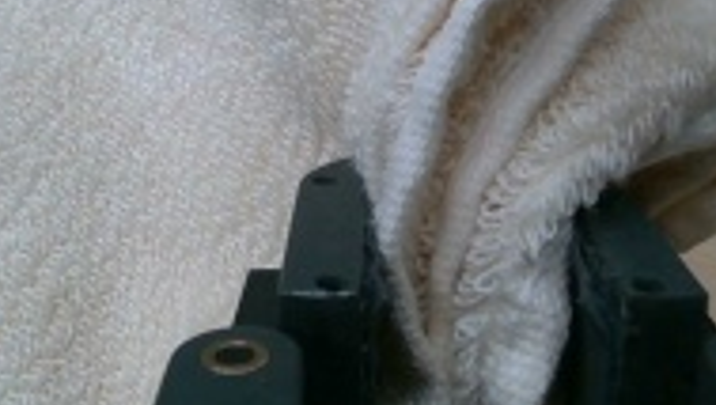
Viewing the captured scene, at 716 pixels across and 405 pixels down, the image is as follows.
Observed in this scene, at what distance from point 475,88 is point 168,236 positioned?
0.040m

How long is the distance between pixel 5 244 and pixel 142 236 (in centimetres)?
1.9

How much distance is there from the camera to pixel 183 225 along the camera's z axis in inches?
3.80

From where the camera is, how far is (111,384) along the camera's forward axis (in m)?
0.099

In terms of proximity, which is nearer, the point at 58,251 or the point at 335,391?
the point at 335,391

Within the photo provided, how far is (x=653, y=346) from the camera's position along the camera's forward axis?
7.1 centimetres

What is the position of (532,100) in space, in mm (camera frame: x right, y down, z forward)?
(17, -10, 80)

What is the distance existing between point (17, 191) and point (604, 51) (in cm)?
7.2

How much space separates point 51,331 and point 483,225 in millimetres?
55

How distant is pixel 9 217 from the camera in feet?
0.341

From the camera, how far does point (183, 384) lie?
2.59 inches

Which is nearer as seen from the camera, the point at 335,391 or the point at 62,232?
the point at 335,391

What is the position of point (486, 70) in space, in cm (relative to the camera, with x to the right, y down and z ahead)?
(1.3, -1.3, 8.1)

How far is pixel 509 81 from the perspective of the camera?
81 millimetres

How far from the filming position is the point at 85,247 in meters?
0.100

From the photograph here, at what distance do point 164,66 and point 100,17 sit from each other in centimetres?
1.4

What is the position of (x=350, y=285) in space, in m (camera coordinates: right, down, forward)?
(-0.001, 0.007, 0.073)

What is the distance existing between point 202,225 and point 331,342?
1.15 inches

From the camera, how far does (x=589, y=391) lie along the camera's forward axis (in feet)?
0.253

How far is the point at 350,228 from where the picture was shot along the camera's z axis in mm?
80
